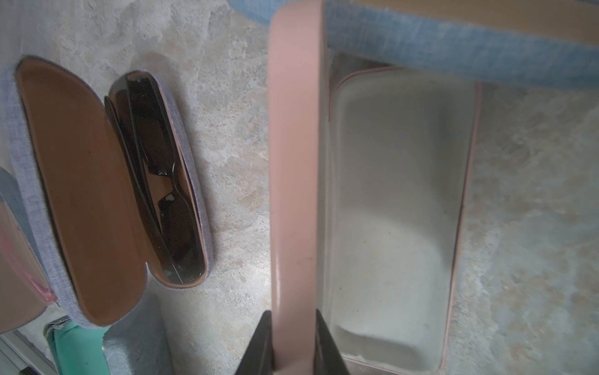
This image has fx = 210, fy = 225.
Of the two, the spot at (348, 149) and the spot at (90, 101), which one is farther back?

The spot at (90, 101).

How far away does the spot at (185, 76) sit from the point where this was shot?

6.7 in.

Tell me the distance between the camera and the spot at (137, 277).

The camera is 6.6 in from the spot at (137, 277).

How much farther from the camera is the spot at (215, 220) than the spot at (77, 242)?

Looks like 2.3 in.

Estimate the distance between the camera and the spot at (113, 310).

5.6 in from the camera.

What is the distance between the spot at (90, 101) and the spot at (137, 277), measured point to point?

Roughly 5.1 in in a straight line.

